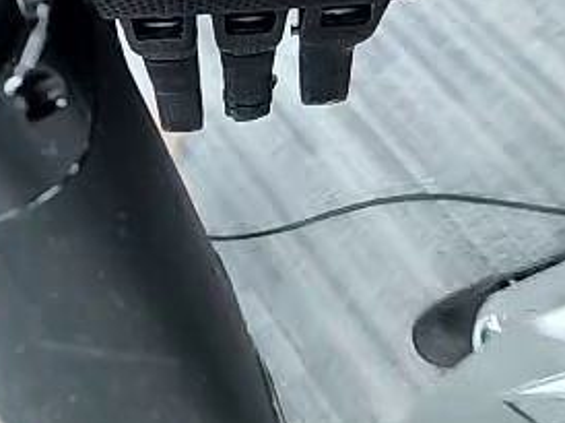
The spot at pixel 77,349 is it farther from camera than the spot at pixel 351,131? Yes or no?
No
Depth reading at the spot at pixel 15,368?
About 68 millimeters
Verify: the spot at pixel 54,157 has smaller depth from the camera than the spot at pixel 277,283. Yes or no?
Yes
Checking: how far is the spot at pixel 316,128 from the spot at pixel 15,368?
About 641 millimeters
